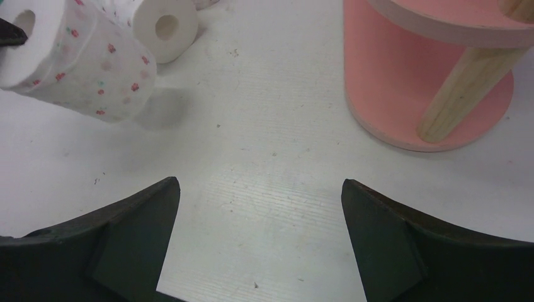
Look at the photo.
Q1. If the white paper towel roll at [82, 67] and the wooden post at [484, 64] were packed in a box in reverse order from how the photo shows them, which side would the white paper towel roll at [82, 67] be on, right or left?
A1. Right.

Q2. In the camera's image, would moving the wooden post at [484, 64] straight to the left head it toward the white paper towel roll at [82, 67]?
A2. Yes.

